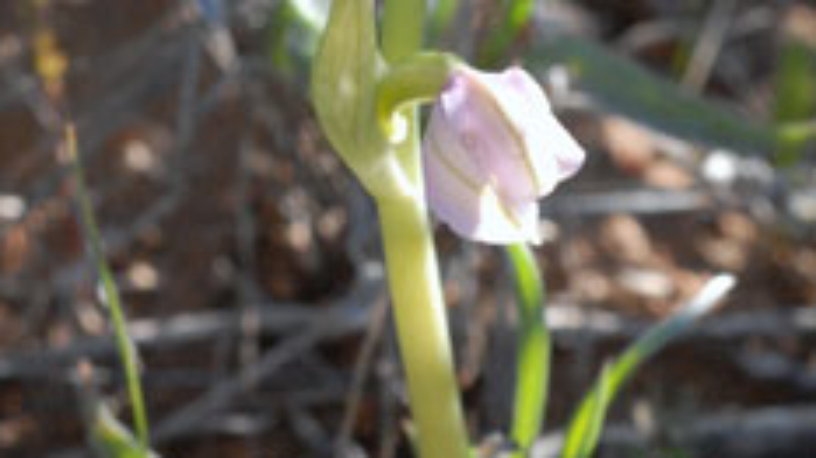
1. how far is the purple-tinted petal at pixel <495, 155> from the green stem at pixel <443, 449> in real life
about 36 mm
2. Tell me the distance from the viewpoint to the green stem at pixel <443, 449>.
about 267 mm
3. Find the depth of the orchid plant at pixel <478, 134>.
about 242 mm
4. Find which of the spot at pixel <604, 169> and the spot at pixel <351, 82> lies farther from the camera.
the spot at pixel <604, 169>
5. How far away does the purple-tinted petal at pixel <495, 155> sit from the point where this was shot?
about 242 mm
